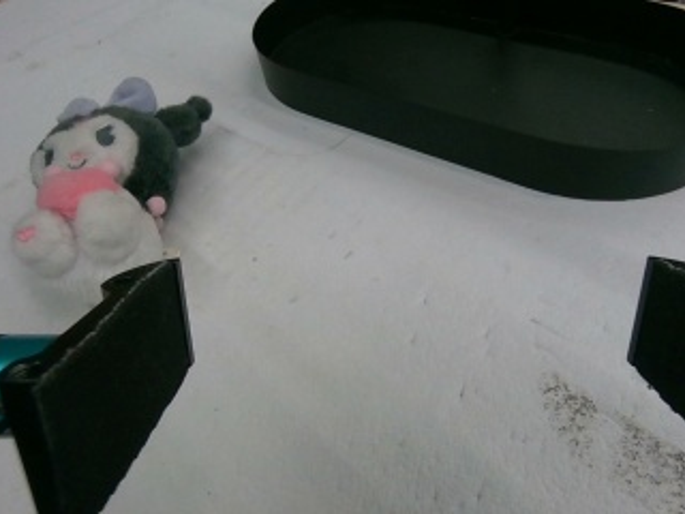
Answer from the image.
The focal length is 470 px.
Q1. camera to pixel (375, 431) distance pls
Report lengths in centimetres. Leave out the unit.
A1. 16.2

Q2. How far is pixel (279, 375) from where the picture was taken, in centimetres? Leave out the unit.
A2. 18.1

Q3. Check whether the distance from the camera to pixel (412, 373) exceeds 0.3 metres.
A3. No.

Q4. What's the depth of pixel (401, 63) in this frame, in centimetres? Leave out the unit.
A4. 31.7

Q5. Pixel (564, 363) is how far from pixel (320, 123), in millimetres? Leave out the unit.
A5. 193

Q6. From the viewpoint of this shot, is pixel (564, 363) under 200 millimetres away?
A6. Yes.

